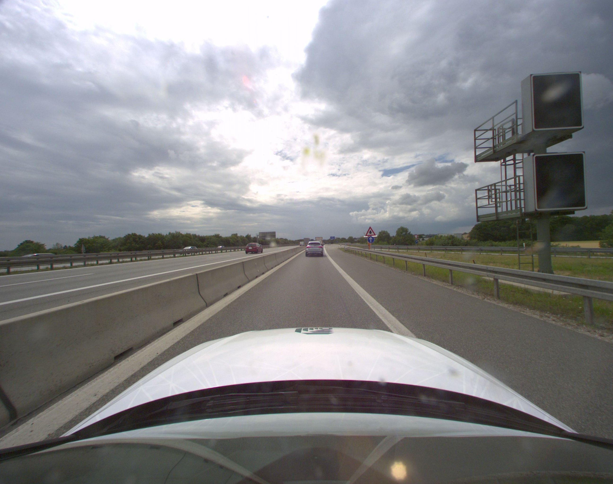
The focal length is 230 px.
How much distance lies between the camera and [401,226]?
184ft

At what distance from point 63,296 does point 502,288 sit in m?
13.9

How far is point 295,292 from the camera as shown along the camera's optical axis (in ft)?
22.6

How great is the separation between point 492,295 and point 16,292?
1475 cm

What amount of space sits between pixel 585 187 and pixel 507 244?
36471mm

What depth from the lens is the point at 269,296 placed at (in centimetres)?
660

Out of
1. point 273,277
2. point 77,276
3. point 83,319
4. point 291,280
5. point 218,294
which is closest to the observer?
point 83,319

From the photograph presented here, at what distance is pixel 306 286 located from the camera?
7841 millimetres

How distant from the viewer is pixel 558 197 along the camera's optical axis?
649 cm

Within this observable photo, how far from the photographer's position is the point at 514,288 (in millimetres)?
7213

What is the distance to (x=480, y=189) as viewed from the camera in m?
8.70

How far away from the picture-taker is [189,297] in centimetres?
513

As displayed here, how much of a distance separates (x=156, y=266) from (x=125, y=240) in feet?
262

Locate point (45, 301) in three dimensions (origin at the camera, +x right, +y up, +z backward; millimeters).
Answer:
(-7287, -1662, -6308)

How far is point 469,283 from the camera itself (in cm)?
836

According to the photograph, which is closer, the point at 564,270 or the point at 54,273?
the point at 564,270

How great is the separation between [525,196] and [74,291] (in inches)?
573

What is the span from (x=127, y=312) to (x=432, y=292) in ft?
23.0

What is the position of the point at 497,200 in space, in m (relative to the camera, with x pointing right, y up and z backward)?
(6.61, 1.39, -8.12)

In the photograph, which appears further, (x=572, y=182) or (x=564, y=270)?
(x=564, y=270)

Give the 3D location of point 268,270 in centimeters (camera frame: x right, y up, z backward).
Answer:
(-230, -161, -1253)

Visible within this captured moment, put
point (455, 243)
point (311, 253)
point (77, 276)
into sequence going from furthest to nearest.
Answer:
point (455, 243), point (311, 253), point (77, 276)

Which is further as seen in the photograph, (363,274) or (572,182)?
(363,274)
